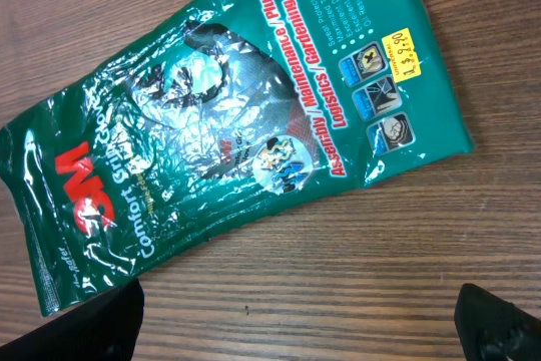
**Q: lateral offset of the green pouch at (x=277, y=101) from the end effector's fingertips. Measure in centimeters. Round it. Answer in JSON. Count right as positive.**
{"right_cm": -1}

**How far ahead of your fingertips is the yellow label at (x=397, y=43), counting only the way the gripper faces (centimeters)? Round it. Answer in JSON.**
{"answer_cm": 8}

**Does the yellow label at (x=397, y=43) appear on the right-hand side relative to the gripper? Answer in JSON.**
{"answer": true}

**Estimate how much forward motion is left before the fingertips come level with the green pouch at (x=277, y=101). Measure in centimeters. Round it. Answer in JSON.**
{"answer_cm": 9}

